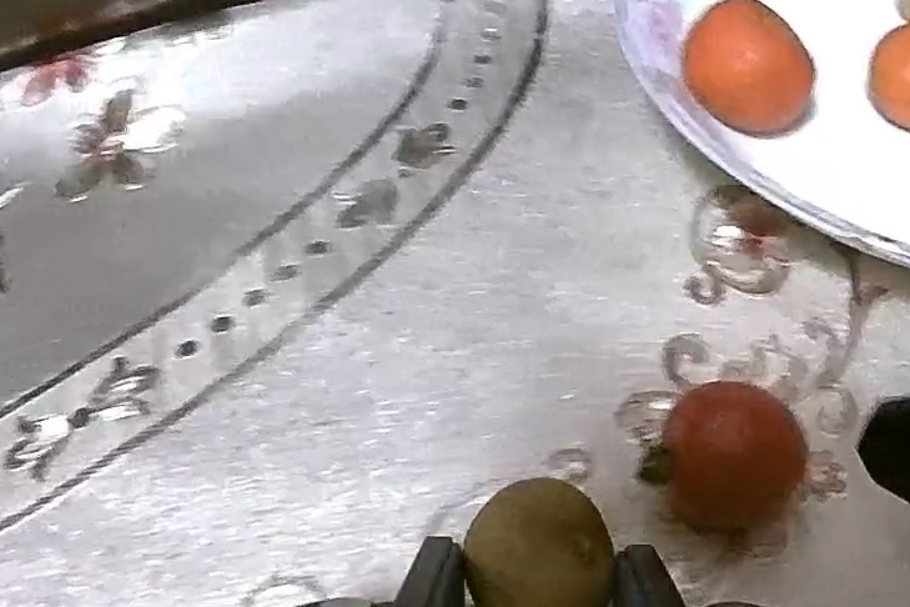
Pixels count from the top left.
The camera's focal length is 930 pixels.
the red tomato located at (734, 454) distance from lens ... 17 centimeters
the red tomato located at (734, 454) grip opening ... 3 centimeters
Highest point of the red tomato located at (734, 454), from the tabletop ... 2 centimeters
